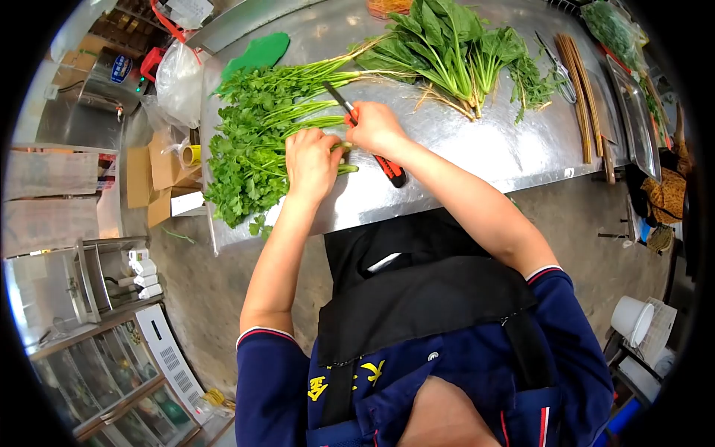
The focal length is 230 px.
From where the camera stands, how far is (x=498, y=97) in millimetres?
339

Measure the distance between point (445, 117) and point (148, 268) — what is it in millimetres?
2317

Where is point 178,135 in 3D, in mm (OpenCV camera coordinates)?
(-1063, -545, 1032)

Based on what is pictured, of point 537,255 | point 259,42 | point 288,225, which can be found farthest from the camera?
point 259,42

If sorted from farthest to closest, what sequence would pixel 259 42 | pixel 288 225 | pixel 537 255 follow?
pixel 259 42, pixel 288 225, pixel 537 255

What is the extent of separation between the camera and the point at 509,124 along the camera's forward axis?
0.336m

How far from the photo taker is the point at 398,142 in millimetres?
277

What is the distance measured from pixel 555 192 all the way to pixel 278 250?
4.613ft

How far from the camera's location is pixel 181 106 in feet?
1.673

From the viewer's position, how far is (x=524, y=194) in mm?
950

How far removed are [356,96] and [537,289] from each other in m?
0.422

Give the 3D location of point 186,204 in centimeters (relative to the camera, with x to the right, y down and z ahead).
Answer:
(-90.6, -11.2, 101.3)

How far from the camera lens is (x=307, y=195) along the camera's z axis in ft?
1.061

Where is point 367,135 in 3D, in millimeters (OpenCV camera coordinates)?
(21, -120, 292)

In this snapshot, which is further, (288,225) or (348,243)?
(348,243)

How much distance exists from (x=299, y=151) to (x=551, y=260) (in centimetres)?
36.5

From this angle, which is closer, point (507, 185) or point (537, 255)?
point (537, 255)

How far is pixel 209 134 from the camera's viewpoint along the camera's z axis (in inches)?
18.47

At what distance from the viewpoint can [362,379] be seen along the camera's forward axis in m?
0.170

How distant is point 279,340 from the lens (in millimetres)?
260

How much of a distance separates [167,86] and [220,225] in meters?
0.509

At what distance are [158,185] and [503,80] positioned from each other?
1639 mm
